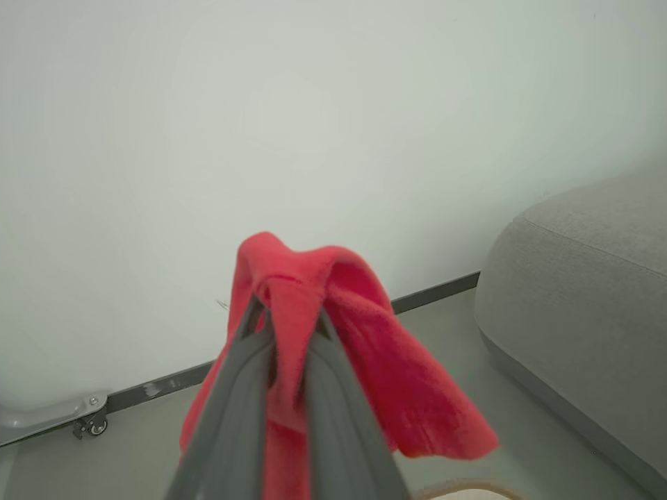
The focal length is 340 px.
what depth is point x=362, y=194 at
Report lengths in cm. Roughly is fine. 75
what depth is point x=432, y=197 at
Report lengths in cm. Roughly is fine. 82
what depth is point x=33, y=440 at
Report lengths in cm. Roughly is fine. 62
